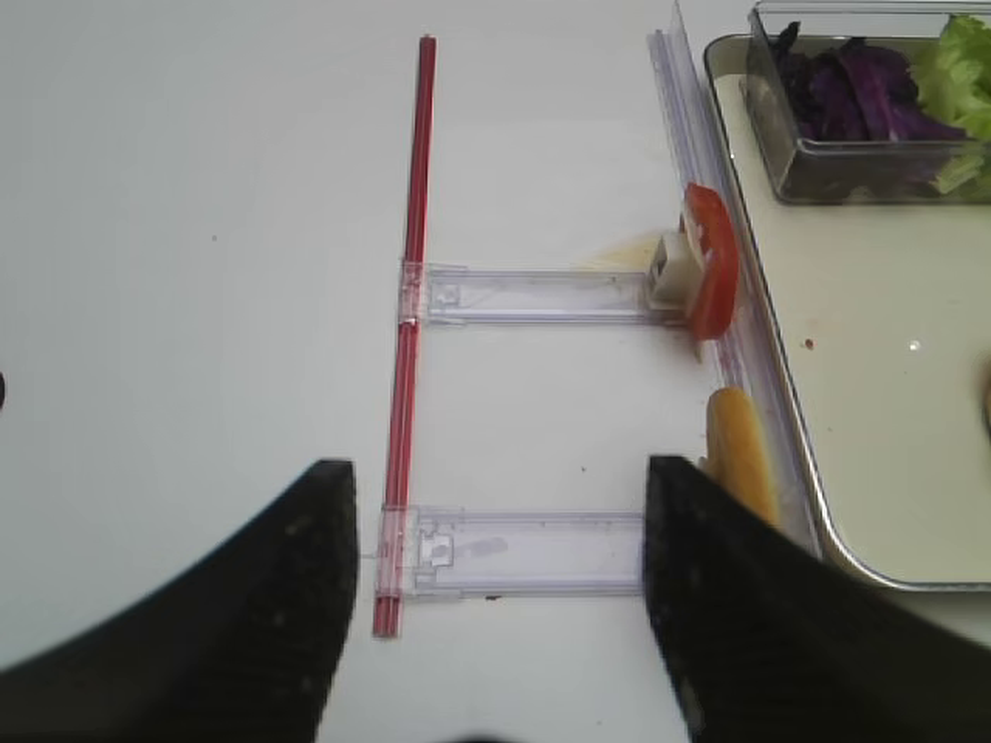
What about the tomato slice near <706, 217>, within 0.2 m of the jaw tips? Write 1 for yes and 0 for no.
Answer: 0
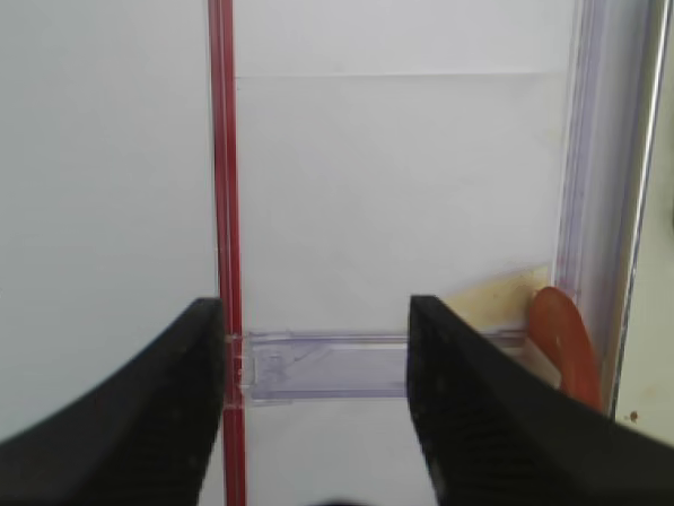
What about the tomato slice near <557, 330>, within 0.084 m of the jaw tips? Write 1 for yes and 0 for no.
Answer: 0
